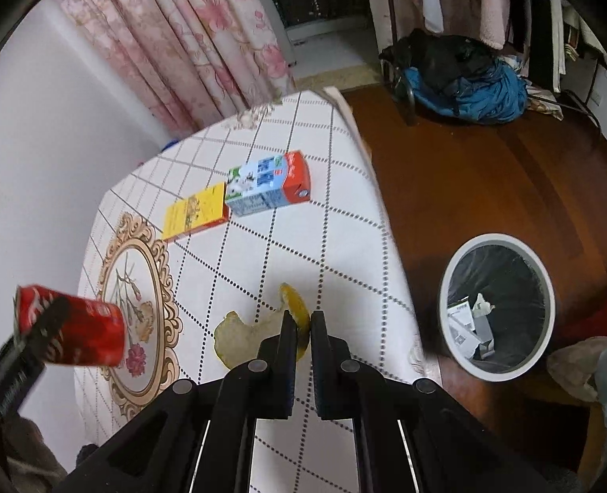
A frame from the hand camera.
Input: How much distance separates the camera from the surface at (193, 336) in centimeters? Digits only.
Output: 22.2
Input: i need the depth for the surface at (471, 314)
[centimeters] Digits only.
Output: 43.8
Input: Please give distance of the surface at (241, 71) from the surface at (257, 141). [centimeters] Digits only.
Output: 67.7
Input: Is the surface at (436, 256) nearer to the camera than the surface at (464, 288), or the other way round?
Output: surface at (464, 288)
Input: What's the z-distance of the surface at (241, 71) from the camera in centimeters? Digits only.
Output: 72.7
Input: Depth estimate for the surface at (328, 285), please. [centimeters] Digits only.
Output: 20.6
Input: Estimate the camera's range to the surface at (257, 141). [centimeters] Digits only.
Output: 31.8
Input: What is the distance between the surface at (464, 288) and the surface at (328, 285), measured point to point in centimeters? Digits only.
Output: 44.9
